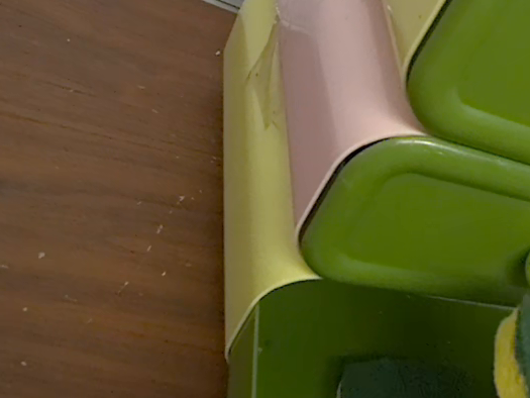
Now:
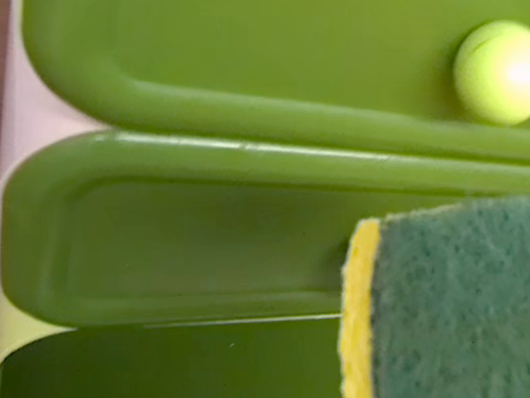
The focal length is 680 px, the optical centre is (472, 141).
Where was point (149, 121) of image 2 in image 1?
[457, 135]
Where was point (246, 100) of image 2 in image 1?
[518, 127]
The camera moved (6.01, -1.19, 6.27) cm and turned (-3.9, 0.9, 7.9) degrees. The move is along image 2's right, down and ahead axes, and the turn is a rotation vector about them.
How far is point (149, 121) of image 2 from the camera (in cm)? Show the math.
Same point in image 1: (457, 135)
Lens distortion: small
Corrected for the turn = (457, 135) rotated by (3.9, -0.9, -7.9) degrees = (442, 92)
Shift in x = 442 − 149 = 293 px
Pixels from centre = 442 − 472 = -30 px
Depth = (focal length × move right − pixels from centre × move ahead) / shift = (680 × 6.01 − (-30) × 6.27) / 293 = (4086.8 − (-188.1)) / 293 = 4274.9 / 293 = 14.6 cm
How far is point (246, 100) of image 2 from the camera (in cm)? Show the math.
Same point in image 1: (518, 127)
Lens distortion: small
Corrected for the turn = (518, 127) rotated by (3.9, -0.9, -7.9) degrees = (502, 75)
Shift in x = 502 − 246 = 256 px
Pixels from centre = 502 − 472 = 30 px
Depth = (focal length × move right − pixels from centre × move ahead) / shift = (680 × 6.01 − 30 × 6.27) / 256 = (4086.8 − 188.1) / 256 = 3898.7 / 256 = 15.2 cm
